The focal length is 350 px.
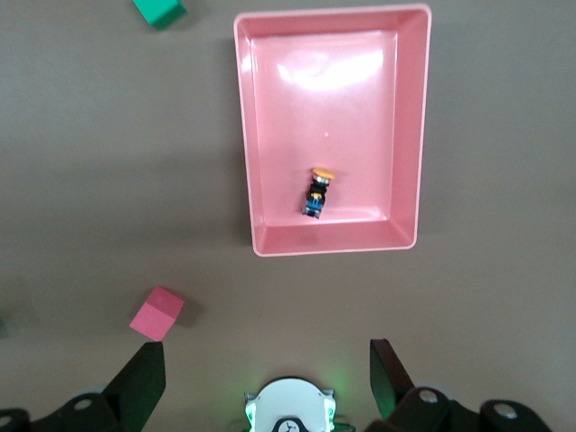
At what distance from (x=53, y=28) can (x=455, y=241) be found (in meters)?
0.727

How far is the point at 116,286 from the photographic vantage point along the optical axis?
648 mm

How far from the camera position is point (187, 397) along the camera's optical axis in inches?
28.95

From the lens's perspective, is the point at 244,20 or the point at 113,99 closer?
the point at 244,20

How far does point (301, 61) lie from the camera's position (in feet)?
1.724

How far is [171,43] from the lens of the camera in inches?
20.39

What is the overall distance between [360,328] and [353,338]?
2.6 cm

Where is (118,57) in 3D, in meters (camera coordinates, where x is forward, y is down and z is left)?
(0.523, -0.238, 0.253)

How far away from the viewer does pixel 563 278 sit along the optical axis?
2.137 feet

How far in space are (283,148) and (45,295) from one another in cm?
52.2

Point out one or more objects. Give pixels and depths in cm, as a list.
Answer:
- tray (245, 135): 46.6 cm

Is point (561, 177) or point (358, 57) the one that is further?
point (561, 177)

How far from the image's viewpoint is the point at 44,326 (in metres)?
0.675

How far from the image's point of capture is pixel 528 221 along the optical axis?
0.614 m

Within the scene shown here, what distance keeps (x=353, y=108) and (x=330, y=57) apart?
3.29 inches

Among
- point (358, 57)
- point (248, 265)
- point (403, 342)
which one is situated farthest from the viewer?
point (403, 342)

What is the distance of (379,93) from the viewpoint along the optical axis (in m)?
0.541

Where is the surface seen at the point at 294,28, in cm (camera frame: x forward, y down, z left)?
(47.7, -25.7, -0.9)
